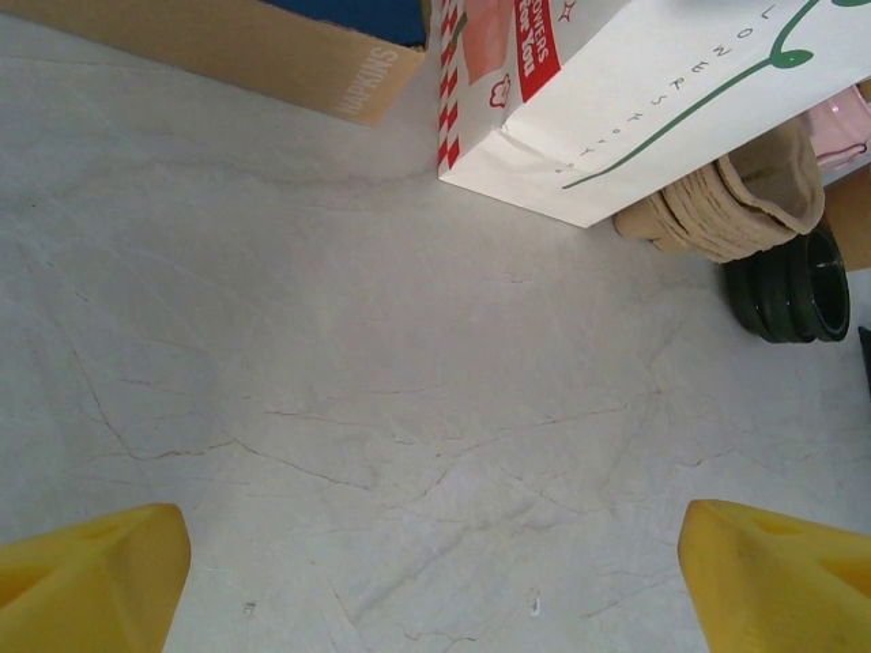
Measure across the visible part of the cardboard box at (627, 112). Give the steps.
Physical size ≈ 17.2 cm
Edges: (440, 112), (799, 112)
Size in the image = 799 − 440 = 359 px
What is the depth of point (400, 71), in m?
0.240
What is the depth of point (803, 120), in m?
0.371
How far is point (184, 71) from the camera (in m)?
0.234
